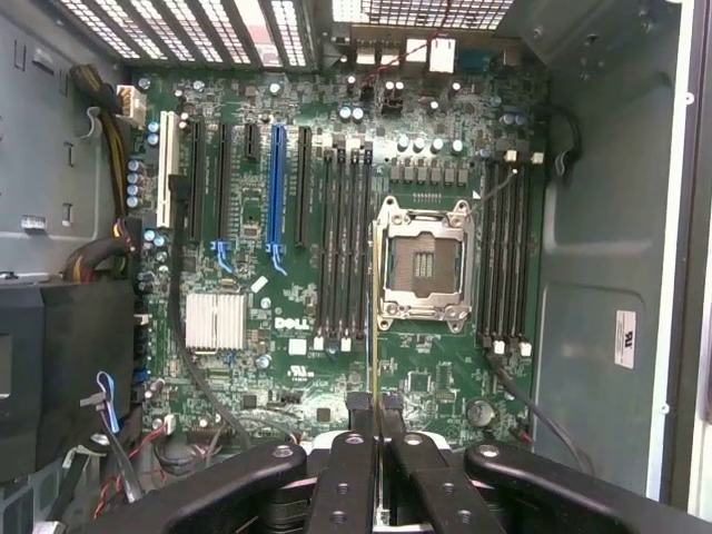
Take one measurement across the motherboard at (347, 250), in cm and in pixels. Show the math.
True size ≈ 30.2 cm
Edge pixels: (144, 243), (537, 257)
Size in pixels = √((537 − 144)² + (257 − 243)²) = 393 px
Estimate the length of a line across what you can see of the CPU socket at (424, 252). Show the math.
True size ≈ 8.4 cm
Edge pixels: (422, 319), (426, 211)
Size in pixels = √((426 − 422)² + (319 − 211)²) = 108 px
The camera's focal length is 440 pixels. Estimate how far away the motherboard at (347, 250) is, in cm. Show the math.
Distance from the camera = focal length × true size ÷ size in pixels = 440 × 30.2 ÷ 393 = 33.8 cm
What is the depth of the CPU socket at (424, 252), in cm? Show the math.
Distance from the camera = focal length × true size ÷ size in pixels = 440 × 8.4 ÷ 108 = 34.2 cm
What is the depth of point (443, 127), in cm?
33.6
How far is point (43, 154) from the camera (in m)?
0.253
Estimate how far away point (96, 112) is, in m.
0.292
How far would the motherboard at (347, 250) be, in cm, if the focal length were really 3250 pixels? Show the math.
Distance from the camera = focal length × true size ÷ size in pixels = 3250 × 30.2 ÷ 393 = 249.7 cm
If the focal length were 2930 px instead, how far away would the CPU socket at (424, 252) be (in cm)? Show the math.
Distance from the camera = focal length × true size ÷ size in pixels = 2930 × 8.4 ÷ 108 = 227.9 cm
